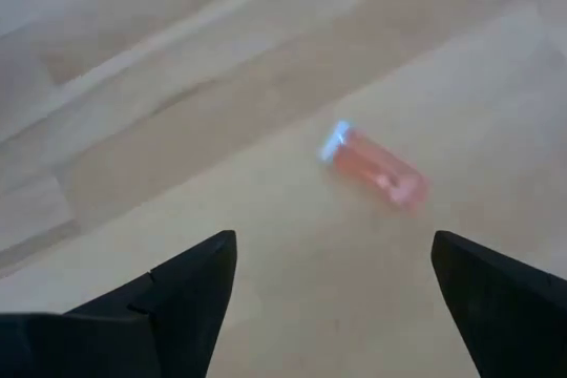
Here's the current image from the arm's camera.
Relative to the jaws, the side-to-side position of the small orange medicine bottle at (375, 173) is 3 centimetres right.
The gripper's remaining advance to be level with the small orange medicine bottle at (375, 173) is 10 centimetres.
